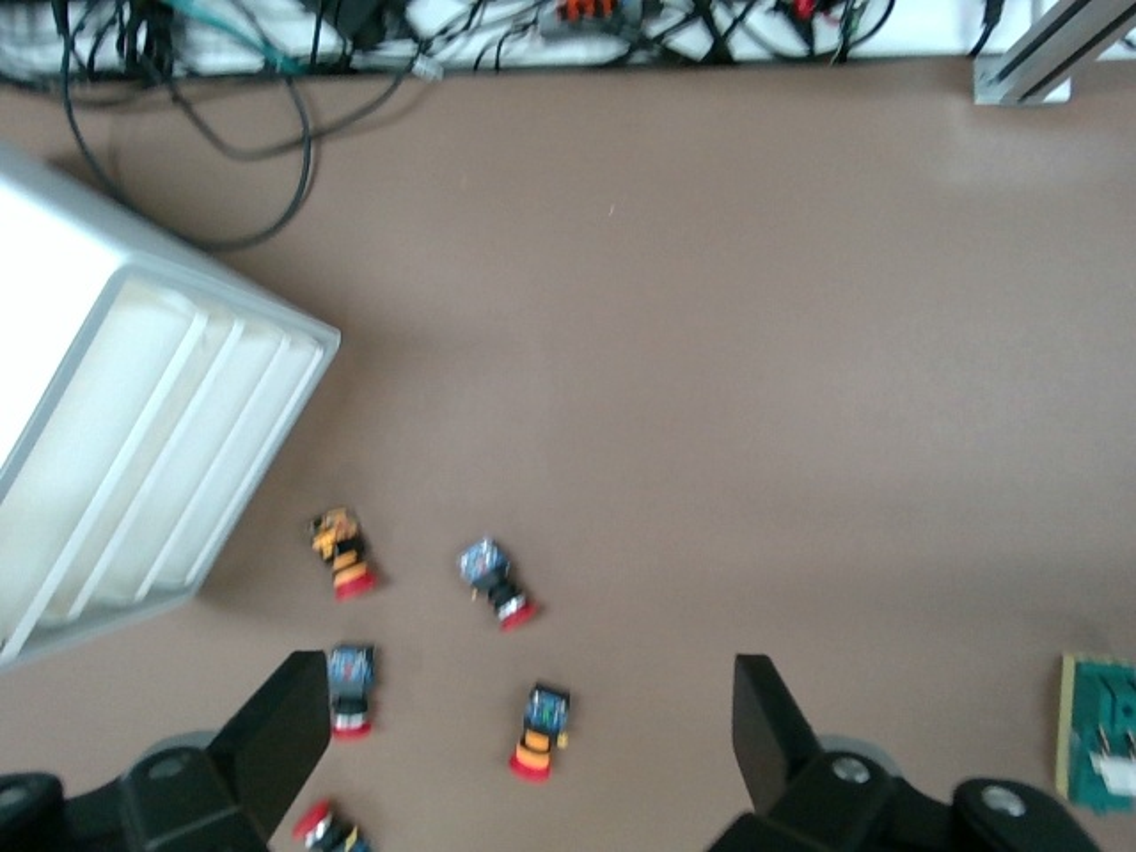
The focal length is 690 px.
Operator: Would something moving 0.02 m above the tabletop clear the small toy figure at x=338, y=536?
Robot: no
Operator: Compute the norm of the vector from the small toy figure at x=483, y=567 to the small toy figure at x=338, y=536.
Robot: My estimate is 0.131 m.
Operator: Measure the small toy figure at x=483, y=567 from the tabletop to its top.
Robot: It stands 0.031 m high.
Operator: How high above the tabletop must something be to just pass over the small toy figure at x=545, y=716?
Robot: Its top is 0.031 m up.
